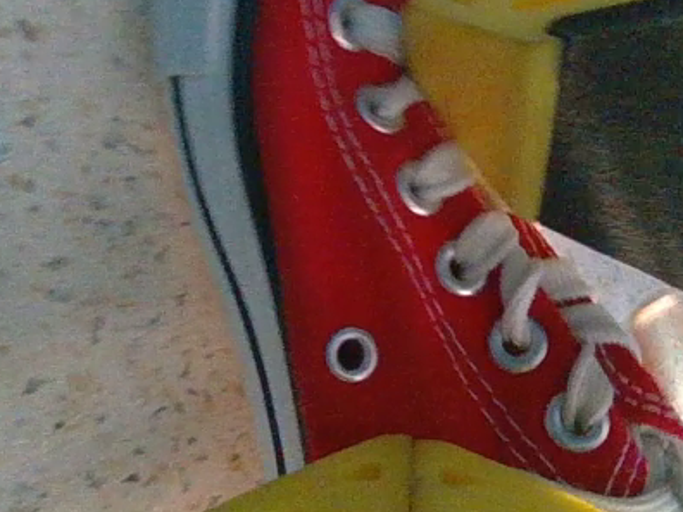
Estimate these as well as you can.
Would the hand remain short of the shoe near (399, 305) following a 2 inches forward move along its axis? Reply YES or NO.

NO

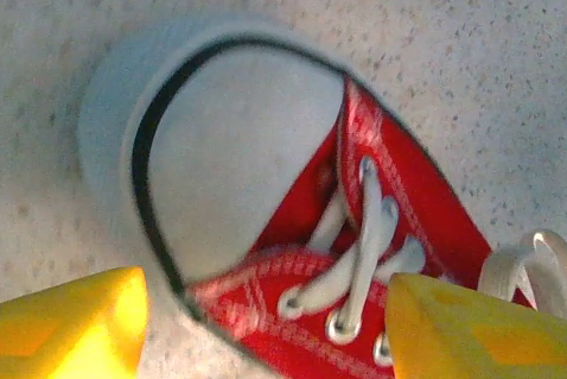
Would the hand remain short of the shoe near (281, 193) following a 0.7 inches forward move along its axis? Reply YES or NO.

YES

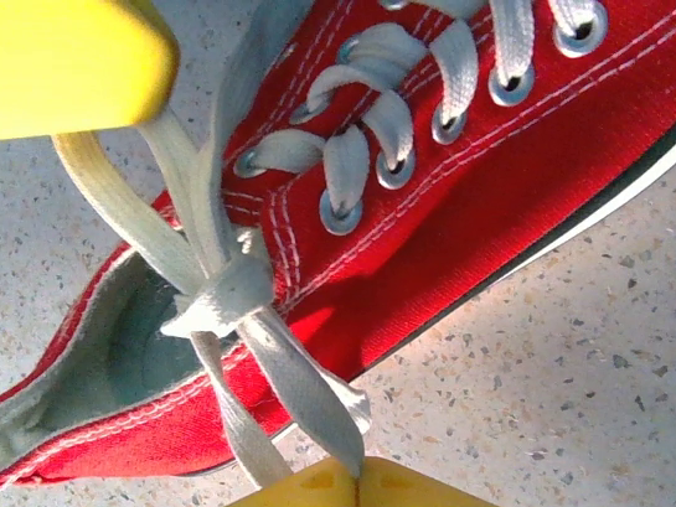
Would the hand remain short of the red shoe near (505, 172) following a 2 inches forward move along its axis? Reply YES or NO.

NO

